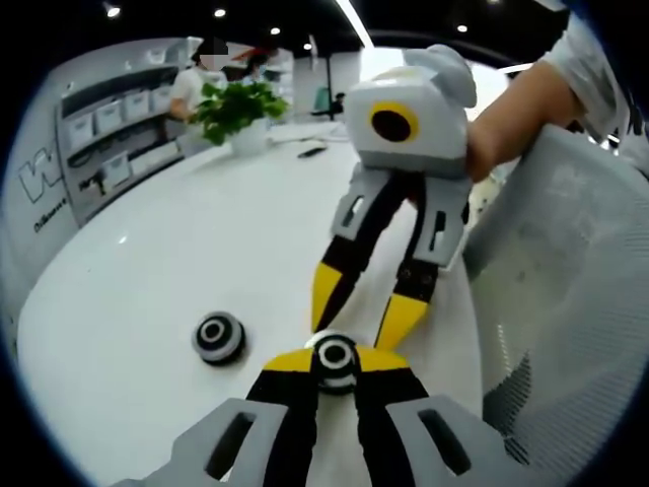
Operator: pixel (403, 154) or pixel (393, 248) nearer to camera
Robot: Pixel (403, 154)
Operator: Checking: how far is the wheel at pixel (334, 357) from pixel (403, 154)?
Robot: 5.2 inches
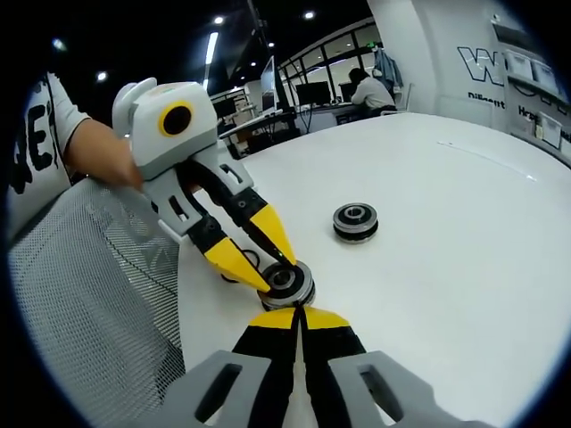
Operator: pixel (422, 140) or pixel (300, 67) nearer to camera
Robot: Pixel (422, 140)
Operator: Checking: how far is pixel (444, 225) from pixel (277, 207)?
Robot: 8.2 inches
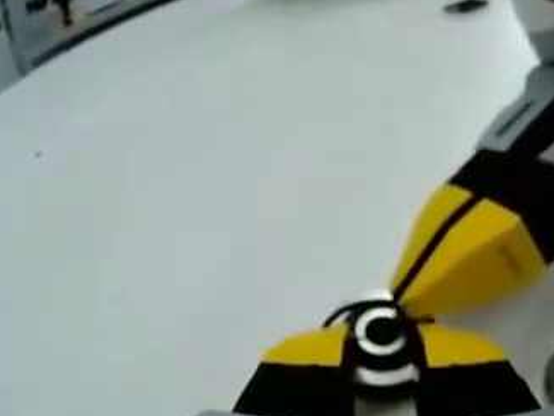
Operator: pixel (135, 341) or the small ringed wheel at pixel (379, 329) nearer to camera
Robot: The small ringed wheel at pixel (379, 329)
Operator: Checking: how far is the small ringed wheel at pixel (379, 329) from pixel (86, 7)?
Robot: 92.4 inches
